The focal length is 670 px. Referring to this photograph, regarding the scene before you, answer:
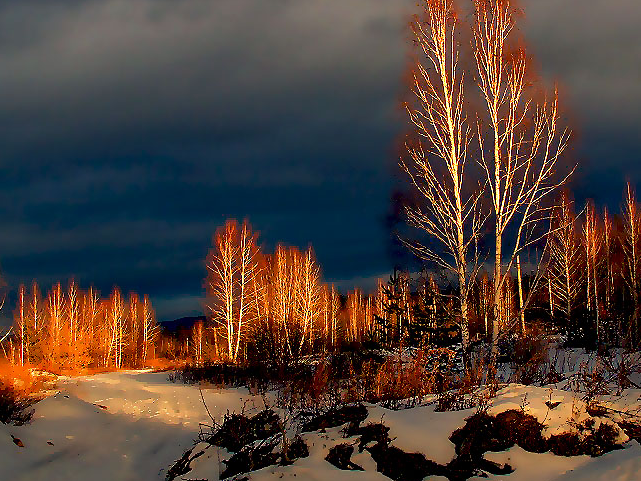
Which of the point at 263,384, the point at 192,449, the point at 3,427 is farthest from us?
the point at 263,384

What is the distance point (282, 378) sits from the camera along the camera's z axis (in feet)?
65.9

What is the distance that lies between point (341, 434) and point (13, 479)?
5.04 m

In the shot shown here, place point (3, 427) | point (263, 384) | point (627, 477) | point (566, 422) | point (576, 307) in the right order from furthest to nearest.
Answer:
point (576, 307) → point (263, 384) → point (3, 427) → point (566, 422) → point (627, 477)

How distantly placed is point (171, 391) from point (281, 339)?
17.5m

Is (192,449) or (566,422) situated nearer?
(566,422)

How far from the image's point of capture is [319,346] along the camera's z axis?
3586 cm

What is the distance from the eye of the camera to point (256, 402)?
16045 mm

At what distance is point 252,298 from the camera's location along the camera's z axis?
42.9m

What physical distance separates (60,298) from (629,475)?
200 ft

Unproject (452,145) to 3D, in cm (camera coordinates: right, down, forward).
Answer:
(281, -202, 1410)

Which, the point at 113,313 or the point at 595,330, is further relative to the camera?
the point at 113,313

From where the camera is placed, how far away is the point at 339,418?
9.28 metres

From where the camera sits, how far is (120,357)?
193 ft

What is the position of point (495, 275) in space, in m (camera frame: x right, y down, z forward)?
(3.49, 0.70, 13.17)

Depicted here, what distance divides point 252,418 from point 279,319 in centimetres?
3522

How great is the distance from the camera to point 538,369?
16090 mm

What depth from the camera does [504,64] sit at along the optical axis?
13986mm

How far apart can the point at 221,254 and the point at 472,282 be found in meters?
27.7

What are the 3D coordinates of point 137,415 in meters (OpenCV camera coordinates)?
(-4.23, 4.08, 16.24)

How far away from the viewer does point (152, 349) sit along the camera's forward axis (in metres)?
76.1

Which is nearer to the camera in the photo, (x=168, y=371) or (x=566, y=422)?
(x=566, y=422)

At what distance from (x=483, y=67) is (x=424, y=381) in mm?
6797
